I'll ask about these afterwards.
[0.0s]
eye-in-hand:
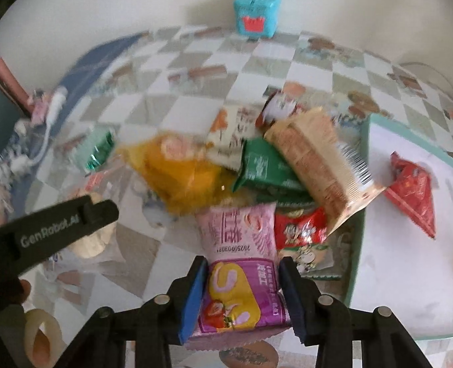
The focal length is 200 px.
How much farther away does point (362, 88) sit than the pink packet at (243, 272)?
145 millimetres
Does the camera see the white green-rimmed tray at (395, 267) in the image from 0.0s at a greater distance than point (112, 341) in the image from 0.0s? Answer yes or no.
yes
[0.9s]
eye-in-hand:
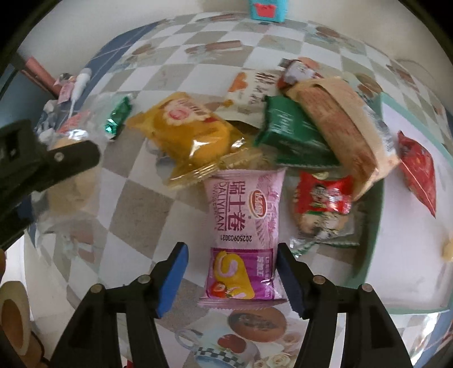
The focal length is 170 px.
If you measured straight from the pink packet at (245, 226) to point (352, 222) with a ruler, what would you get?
93 millimetres
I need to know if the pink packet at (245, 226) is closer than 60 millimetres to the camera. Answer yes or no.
no
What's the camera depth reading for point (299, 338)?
113 millimetres
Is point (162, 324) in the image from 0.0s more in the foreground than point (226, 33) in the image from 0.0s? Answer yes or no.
yes
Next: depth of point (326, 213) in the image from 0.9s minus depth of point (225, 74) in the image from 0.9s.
-66 millimetres
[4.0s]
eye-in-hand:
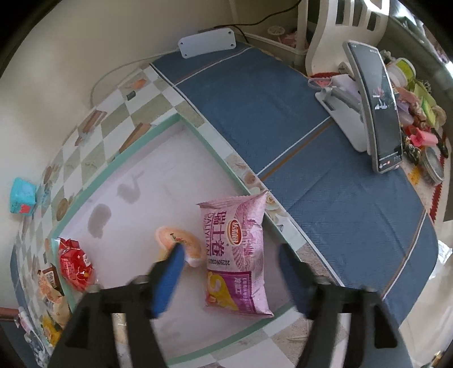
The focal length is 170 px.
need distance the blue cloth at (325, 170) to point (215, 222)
136 millimetres
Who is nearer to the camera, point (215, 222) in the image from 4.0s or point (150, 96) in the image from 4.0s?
point (215, 222) in the image from 4.0s
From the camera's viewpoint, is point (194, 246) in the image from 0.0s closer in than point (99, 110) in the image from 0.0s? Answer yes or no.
yes
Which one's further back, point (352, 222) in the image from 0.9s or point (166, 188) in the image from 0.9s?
point (166, 188) in the image from 0.9s
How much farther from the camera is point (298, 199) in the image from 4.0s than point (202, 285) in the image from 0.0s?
76 millimetres
